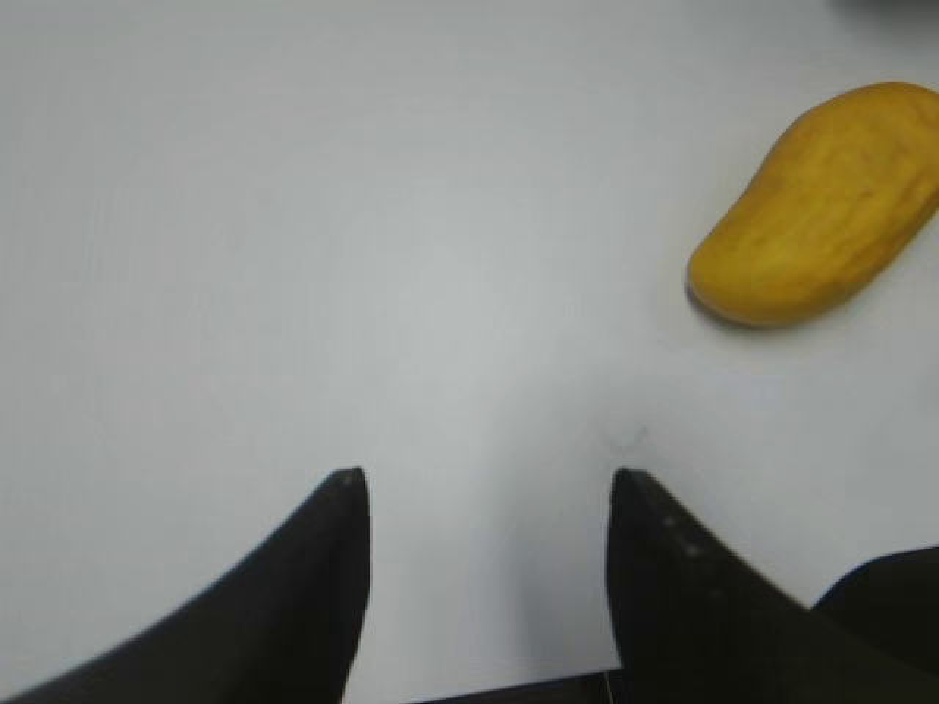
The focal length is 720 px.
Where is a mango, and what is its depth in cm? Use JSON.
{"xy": [819, 203], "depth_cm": 25.0}
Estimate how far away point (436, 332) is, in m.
0.294
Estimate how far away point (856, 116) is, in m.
0.258
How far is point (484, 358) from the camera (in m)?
0.291
